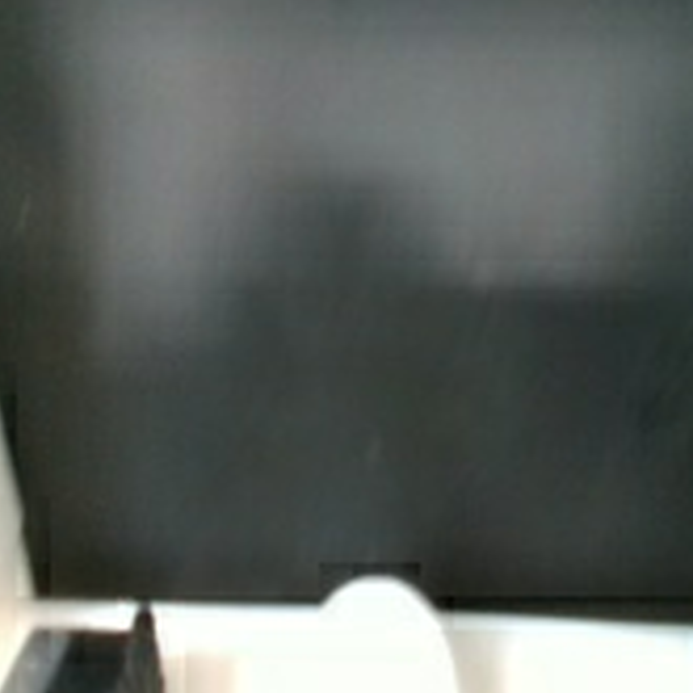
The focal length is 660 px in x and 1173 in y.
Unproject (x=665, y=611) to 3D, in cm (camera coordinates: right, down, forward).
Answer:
(4.6, 2.2, 9.4)

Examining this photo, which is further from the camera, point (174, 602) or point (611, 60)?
point (174, 602)

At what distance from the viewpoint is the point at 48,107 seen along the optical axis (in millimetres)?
83

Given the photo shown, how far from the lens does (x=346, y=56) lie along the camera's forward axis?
0.079 meters

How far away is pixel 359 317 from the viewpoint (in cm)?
8.9

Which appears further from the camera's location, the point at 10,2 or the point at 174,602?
the point at 174,602

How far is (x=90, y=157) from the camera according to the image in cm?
8.5

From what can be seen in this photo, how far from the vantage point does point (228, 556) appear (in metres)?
0.102

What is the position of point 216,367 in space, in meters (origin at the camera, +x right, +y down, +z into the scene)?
(-0.018, 0.002, 0.093)

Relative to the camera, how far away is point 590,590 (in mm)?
95

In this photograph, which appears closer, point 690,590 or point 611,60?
point 611,60

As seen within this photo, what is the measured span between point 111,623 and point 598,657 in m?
0.073

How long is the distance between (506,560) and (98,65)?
0.222 feet

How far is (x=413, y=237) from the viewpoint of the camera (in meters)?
0.085

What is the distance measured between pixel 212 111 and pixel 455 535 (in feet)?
0.160

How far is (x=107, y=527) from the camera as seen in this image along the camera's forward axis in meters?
0.103

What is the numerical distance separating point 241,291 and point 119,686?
0.031 m

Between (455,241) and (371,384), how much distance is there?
0.055 feet

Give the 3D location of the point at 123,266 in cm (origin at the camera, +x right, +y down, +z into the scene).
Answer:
(-2.9, -0.6, 8.9)

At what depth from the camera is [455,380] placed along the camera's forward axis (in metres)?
0.091
